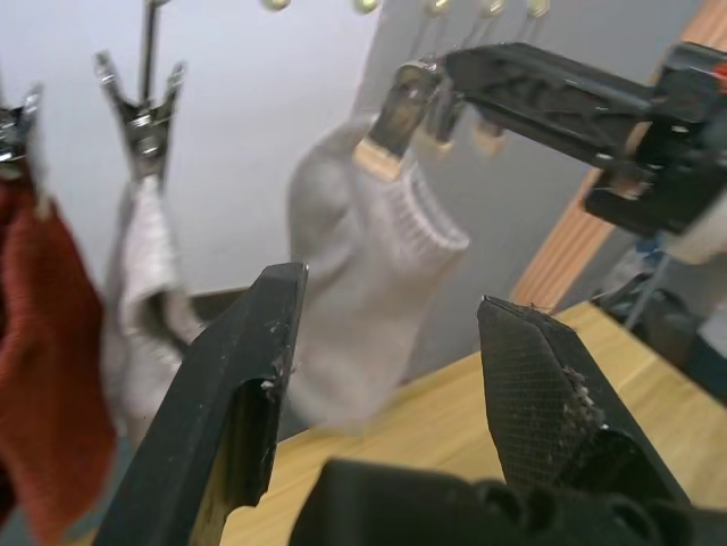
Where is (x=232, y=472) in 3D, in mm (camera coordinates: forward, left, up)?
(66, 20, -30)

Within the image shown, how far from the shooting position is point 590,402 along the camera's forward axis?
67 millimetres

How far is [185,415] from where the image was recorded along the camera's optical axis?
63 mm

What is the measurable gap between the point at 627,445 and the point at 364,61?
101.2 centimetres

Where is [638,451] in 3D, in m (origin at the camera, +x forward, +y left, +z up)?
(0.062, -0.038, -0.025)

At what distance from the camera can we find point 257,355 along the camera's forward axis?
68 millimetres

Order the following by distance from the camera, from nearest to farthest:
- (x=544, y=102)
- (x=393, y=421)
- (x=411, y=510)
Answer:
(x=411, y=510)
(x=544, y=102)
(x=393, y=421)

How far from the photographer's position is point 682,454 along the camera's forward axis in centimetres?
37.6

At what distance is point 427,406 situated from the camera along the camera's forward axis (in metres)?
0.375

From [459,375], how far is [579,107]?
301 millimetres

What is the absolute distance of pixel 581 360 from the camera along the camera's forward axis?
76 millimetres

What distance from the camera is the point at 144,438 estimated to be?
0.063 metres

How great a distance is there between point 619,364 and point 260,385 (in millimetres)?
481

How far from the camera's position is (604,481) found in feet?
0.214

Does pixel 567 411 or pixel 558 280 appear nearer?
pixel 567 411

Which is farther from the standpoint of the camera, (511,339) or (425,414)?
(425,414)

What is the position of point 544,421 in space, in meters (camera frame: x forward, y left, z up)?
(0.073, -0.029, -0.025)

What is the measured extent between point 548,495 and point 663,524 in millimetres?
13

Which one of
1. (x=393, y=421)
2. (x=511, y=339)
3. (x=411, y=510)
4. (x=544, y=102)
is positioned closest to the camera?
(x=411, y=510)

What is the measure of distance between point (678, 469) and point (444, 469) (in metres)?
0.201

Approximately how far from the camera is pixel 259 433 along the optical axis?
6.7 centimetres

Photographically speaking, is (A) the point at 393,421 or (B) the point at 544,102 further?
(A) the point at 393,421
